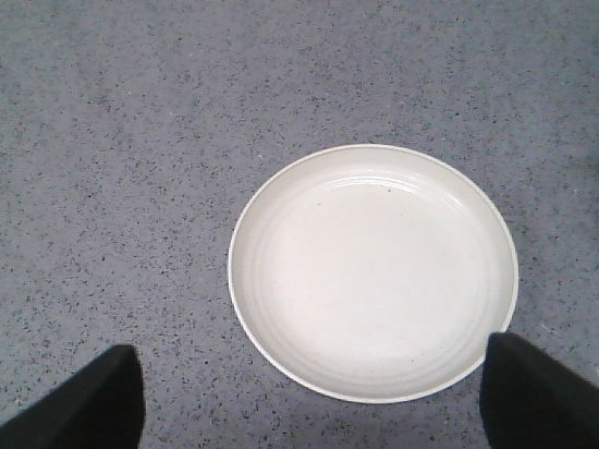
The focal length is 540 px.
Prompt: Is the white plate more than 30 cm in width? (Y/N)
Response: N

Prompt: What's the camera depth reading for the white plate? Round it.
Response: roughly 39 cm

